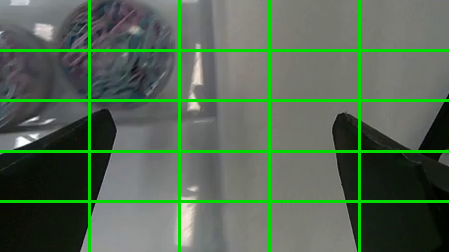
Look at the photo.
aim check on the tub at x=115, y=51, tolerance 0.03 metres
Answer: No
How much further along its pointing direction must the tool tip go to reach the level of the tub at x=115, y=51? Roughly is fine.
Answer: 0.05 metres
